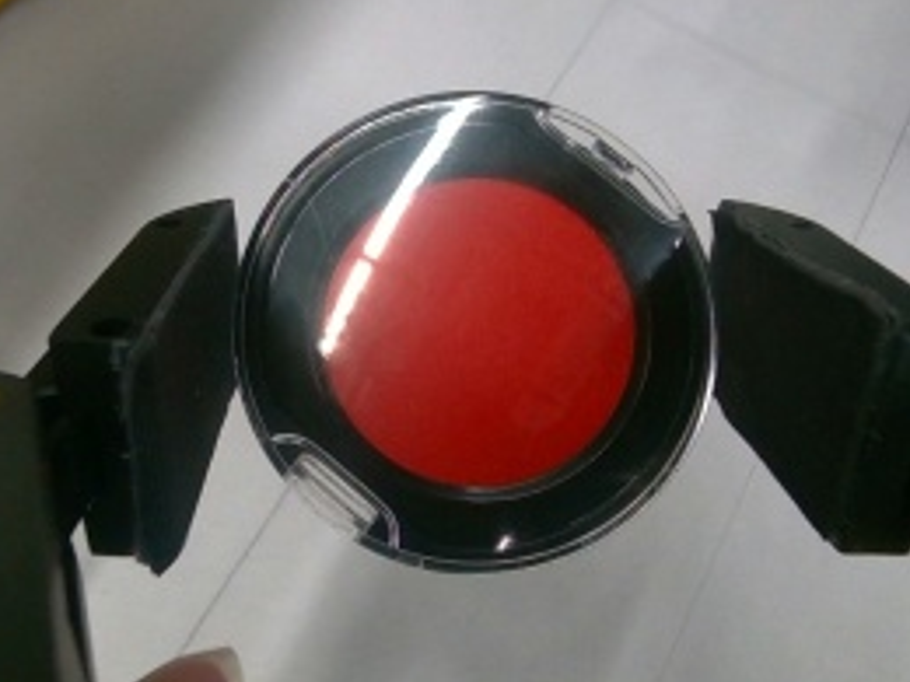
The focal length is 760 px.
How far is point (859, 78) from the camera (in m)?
0.225
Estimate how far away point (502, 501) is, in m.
0.087
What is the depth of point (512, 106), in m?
0.093
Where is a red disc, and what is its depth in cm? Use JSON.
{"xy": [477, 323], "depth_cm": 9.0}
